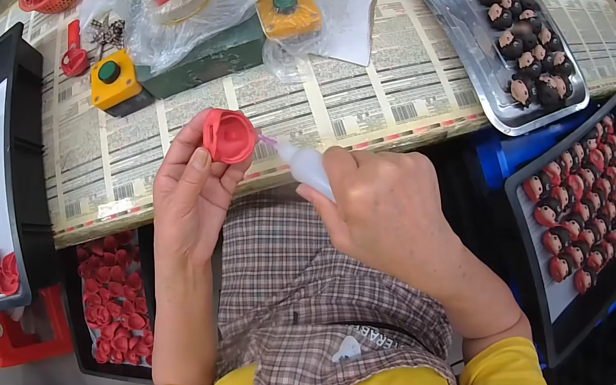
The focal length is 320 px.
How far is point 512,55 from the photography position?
1.230 ft

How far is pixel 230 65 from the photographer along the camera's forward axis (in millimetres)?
361

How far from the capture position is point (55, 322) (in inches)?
37.81

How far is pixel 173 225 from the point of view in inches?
10.09

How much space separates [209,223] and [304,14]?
0.251m

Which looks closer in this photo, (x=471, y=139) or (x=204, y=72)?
(x=204, y=72)

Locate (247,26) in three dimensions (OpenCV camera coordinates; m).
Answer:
(-0.065, -0.192, 0.327)

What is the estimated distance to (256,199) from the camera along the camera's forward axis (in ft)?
1.716

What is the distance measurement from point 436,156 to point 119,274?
33.70 inches

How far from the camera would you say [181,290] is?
29.0cm

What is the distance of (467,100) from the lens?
1.249 feet

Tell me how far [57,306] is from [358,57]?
54.88 inches

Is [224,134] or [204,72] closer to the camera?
[224,134]

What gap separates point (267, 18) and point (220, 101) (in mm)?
119

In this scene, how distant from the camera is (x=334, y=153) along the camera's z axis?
226mm

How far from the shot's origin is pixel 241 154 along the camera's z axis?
0.280m

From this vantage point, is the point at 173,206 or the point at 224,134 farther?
the point at 224,134

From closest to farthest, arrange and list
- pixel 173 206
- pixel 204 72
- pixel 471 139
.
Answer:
pixel 173 206 → pixel 204 72 → pixel 471 139

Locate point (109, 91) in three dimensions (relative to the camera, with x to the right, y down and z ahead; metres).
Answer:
(-0.238, -0.124, 0.320)

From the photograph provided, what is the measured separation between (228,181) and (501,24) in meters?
0.462

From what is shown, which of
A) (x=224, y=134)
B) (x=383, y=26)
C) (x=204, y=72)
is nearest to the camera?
(x=224, y=134)

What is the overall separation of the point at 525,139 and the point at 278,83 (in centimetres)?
46.0

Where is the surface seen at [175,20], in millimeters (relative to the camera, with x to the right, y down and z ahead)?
(-139, -188, 289)
